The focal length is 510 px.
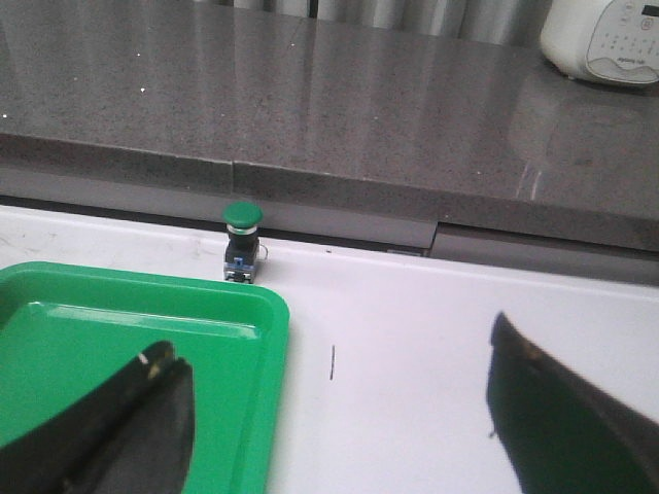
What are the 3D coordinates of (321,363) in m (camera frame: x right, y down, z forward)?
(-0.004, 0.112, 0.443)

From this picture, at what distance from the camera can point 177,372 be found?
0.108 meters

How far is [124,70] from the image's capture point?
2.243 ft

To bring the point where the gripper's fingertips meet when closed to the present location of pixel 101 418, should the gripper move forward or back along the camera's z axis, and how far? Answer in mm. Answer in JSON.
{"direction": "back", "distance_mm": 36}

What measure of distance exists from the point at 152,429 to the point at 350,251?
483 mm

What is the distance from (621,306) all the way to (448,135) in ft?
0.900

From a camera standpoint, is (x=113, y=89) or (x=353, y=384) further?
(x=113, y=89)

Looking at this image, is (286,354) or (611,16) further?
(611,16)

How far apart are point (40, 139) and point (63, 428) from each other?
522 mm

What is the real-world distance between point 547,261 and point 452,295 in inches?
5.20

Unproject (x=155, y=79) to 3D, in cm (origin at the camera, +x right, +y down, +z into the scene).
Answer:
(-22.5, -20.5, 67.4)

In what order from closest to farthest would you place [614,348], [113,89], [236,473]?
[236,473] → [614,348] → [113,89]

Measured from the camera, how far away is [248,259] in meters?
0.500

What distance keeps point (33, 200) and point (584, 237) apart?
610 millimetres

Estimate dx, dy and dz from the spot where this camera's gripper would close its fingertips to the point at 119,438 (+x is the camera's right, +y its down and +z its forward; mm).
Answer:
(-37, 1, -33)

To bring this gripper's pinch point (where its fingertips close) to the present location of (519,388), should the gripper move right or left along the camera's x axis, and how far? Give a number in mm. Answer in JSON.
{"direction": "right", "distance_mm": 34}

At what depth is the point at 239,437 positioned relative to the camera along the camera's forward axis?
14.85 inches

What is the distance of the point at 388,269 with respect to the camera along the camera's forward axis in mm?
558

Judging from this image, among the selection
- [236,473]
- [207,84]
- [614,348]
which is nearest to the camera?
[236,473]

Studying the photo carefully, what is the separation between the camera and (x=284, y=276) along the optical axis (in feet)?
1.736

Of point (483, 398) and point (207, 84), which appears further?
point (207, 84)

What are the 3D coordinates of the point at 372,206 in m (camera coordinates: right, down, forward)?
(0.049, -0.031, 0.540)

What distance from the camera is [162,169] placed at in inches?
20.84

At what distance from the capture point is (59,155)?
1.738 feet

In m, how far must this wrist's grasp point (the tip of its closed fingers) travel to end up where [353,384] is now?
0.327

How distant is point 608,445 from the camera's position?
7.1cm

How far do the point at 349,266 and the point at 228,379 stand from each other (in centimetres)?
19.3
